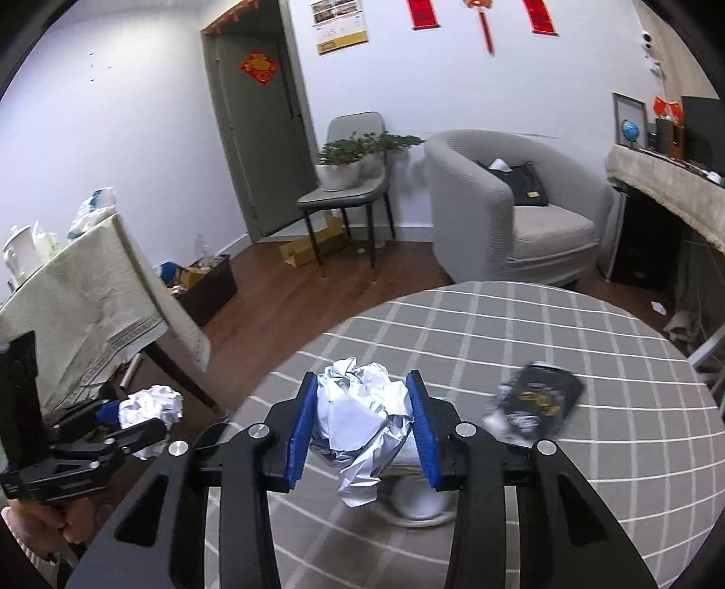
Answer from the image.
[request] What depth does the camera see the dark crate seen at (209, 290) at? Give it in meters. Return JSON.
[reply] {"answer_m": 1.342}
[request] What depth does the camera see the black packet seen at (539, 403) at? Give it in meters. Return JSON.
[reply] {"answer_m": 0.151}
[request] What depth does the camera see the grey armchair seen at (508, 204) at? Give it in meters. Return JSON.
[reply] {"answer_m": 0.650}
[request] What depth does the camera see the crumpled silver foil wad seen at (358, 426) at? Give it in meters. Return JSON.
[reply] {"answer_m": 0.097}
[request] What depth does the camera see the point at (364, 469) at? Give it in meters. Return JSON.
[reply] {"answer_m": 0.092}
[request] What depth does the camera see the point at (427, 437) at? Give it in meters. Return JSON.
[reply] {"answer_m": 0.079}
